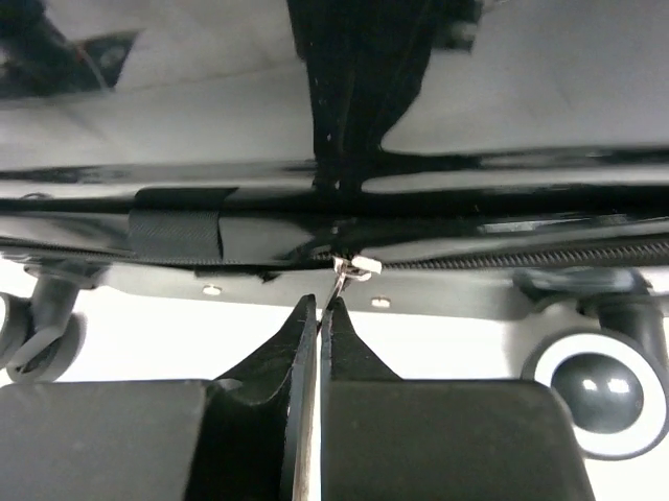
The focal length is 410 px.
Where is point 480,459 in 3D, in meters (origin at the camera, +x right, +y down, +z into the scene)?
(0.010, 0.015, 0.030)

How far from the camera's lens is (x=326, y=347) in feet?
0.32

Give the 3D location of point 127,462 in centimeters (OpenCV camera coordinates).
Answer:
(-1.5, 1.5, 3.0)

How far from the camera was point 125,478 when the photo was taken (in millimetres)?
29

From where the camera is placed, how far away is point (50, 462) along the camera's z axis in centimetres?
3.0

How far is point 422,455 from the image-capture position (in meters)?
0.03

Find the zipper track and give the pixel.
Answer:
(544, 256)

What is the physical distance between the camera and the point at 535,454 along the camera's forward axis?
30 millimetres

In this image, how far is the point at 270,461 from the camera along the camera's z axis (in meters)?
0.06

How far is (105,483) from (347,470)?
0.02 m

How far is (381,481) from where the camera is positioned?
0.03 metres

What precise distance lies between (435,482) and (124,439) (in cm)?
2.3

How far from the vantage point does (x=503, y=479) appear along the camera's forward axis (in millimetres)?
29

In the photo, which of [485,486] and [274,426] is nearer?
[485,486]
